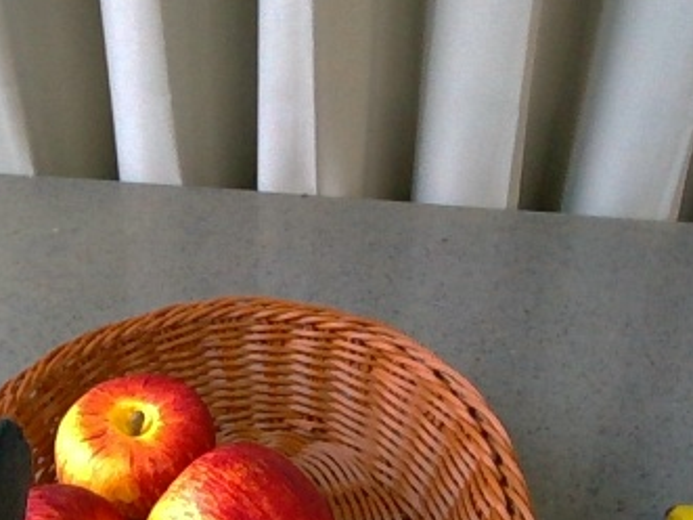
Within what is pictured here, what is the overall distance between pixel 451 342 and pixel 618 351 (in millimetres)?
106

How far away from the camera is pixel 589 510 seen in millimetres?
422

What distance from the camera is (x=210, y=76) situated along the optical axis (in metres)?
0.663

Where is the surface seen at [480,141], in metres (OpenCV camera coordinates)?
(0.104, -0.093, 0.671)

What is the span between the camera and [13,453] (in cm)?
9.1

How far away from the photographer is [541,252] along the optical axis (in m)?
0.647

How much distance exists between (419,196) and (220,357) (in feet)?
1.083

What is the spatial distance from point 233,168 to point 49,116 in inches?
6.37

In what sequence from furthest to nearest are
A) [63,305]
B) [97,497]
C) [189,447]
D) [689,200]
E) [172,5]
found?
[689,200], [172,5], [63,305], [189,447], [97,497]

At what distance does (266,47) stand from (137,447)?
37.6 cm

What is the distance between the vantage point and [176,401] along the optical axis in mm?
359

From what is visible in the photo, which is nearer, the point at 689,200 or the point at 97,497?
the point at 97,497

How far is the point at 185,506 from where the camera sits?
11.68 inches

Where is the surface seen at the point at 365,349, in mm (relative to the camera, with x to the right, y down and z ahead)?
(9, 44, 415)

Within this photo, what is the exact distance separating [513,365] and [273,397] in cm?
16.3

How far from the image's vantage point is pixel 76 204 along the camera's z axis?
677 millimetres

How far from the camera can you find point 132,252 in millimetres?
613

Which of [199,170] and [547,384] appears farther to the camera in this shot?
[199,170]

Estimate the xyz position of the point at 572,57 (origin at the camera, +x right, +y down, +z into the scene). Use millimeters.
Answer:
(175, -158, 669)

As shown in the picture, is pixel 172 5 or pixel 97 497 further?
pixel 172 5

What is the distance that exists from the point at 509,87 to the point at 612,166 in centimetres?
11.5

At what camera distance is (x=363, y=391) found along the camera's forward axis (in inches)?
16.51

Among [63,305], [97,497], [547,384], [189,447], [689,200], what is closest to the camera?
[97,497]
